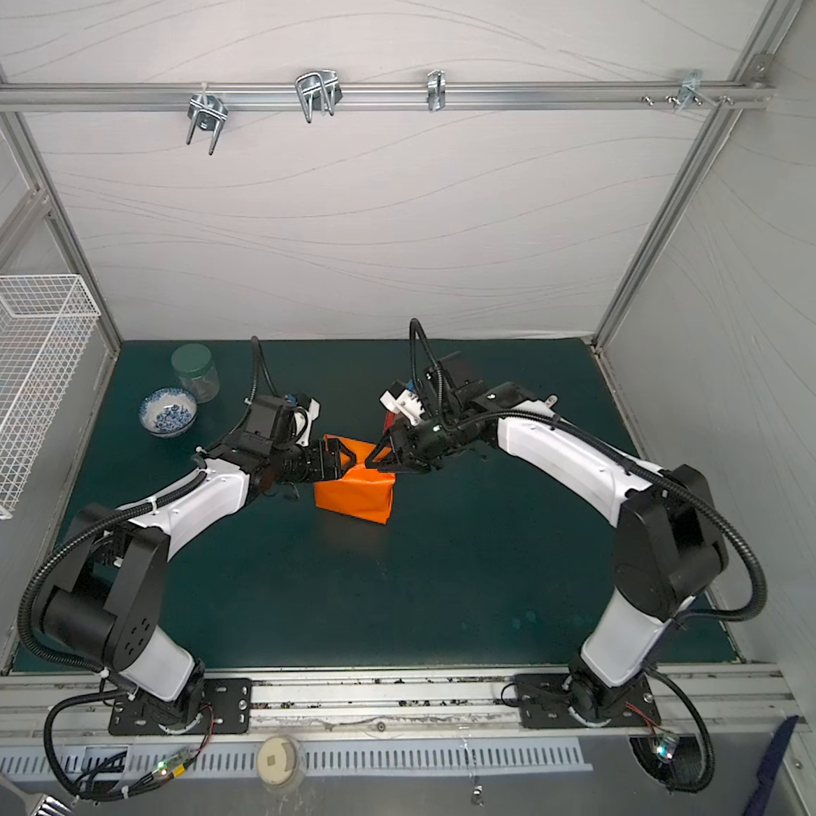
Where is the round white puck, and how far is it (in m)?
(277, 756), 0.620 m
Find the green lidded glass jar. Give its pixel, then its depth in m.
(194, 364), 1.056 m
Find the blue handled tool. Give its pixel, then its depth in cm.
(766, 774), 70.3 cm
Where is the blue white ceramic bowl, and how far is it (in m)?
(168, 412), 1.095 m
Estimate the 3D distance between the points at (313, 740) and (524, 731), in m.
0.302
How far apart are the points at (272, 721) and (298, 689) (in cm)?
5.5
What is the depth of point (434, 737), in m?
0.730
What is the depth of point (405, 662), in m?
0.788
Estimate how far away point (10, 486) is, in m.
0.603
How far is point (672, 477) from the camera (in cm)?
49.8
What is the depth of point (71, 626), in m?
0.453
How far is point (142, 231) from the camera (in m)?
1.034
